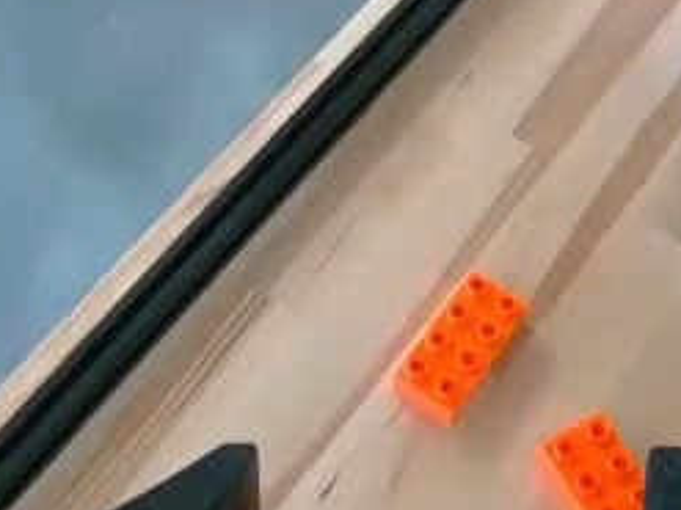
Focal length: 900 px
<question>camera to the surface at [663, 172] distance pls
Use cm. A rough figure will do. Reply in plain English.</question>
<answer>Its depth is about 45 centimetres.</answer>
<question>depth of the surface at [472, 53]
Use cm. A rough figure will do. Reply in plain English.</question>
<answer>Looks like 49 centimetres.</answer>
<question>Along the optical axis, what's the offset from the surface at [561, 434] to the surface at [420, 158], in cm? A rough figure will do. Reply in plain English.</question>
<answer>The surface at [420, 158] is farther by 9 centimetres.</answer>
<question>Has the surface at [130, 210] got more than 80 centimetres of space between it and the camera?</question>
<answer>Yes.</answer>
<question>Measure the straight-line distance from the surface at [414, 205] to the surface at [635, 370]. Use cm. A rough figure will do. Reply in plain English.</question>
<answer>Approximately 13 centimetres.</answer>
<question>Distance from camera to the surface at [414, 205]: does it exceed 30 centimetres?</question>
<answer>Yes.</answer>
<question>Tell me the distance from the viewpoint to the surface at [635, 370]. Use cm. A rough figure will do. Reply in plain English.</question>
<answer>It's roughly 40 centimetres from the lens.</answer>
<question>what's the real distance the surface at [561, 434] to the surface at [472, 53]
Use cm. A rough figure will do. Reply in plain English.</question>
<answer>Just about 22 centimetres.</answer>
